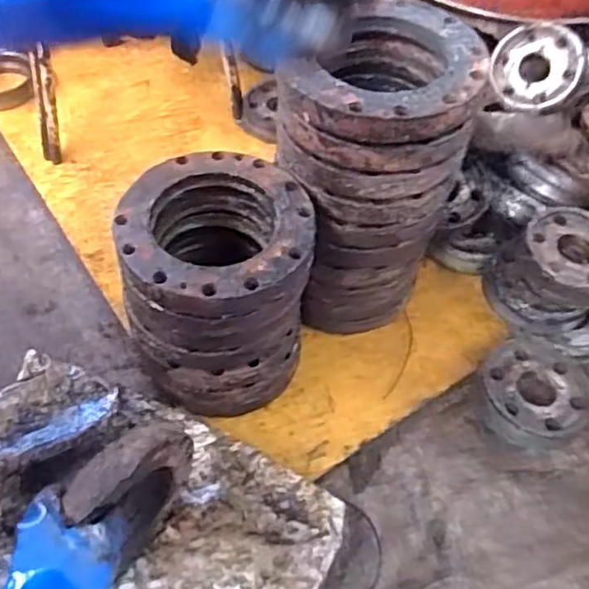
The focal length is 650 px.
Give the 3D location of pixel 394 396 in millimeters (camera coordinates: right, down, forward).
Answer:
(117, 119, 833)

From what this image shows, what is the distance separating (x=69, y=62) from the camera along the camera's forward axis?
1147 millimetres

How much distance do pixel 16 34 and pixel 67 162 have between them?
764mm

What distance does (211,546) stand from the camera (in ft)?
2.337

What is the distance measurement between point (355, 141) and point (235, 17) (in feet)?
0.941

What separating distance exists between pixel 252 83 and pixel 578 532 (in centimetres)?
82.8

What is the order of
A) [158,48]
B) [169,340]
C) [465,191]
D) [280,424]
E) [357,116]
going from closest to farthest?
[357,116], [169,340], [280,424], [465,191], [158,48]

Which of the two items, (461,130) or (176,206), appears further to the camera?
(176,206)

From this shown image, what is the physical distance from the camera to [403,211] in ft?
2.250

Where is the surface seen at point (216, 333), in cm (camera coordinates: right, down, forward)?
(-7.8, 3.6, 63.6)

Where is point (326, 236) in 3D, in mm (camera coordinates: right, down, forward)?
(32, -66, 713)

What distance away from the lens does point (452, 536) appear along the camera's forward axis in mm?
754

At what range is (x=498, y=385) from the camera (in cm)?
82.6

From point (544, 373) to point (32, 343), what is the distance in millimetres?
649

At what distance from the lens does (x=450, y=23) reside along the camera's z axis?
2.156 feet

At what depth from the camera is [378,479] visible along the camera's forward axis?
784 millimetres

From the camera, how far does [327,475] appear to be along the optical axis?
0.770 metres

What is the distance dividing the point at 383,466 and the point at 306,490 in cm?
12.3

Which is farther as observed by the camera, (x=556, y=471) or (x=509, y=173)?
(x=509, y=173)

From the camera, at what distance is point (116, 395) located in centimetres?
77.0

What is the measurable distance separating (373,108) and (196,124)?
23.00 inches

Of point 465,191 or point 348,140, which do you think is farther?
point 465,191

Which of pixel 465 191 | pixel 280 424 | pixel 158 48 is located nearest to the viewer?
pixel 280 424
